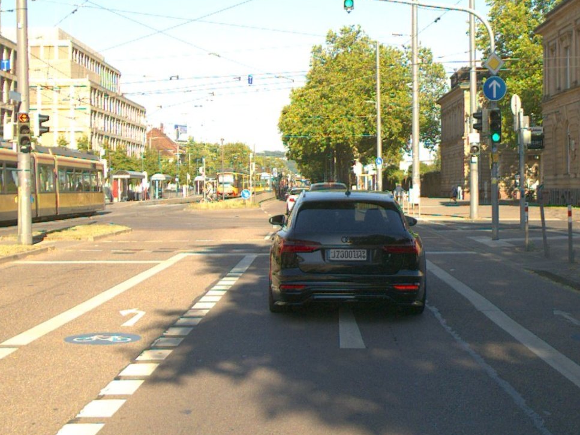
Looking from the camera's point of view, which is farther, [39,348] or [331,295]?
[331,295]

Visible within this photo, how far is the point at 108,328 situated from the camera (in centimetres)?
1045

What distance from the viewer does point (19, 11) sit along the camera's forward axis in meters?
24.7

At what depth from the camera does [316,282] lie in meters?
10.5

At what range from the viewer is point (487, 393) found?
23.7ft

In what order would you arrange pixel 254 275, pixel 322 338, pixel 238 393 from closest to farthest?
pixel 238 393, pixel 322 338, pixel 254 275

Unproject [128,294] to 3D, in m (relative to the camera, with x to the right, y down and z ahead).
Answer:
(-2.23, 1.02, 13.61)

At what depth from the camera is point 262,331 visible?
10.2 metres

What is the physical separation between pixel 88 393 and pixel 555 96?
161ft

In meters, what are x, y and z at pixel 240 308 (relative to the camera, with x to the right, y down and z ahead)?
(-0.61, 1.06, 12.09)

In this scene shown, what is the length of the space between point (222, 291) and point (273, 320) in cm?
297

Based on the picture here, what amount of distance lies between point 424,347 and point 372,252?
1.59 m

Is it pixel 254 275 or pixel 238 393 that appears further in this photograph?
pixel 254 275

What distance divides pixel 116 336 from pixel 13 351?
1162 millimetres

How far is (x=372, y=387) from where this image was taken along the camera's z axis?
7.42 metres

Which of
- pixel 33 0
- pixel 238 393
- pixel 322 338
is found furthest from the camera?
pixel 33 0

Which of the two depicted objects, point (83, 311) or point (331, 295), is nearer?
point (331, 295)

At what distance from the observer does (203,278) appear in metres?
15.8

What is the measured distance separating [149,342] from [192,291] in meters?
4.39

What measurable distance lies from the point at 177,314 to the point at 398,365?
13.2 ft

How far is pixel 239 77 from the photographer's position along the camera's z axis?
3602 centimetres

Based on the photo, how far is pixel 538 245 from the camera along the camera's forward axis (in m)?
22.4

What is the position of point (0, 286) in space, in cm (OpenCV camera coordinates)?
(-426, 97, 1466)
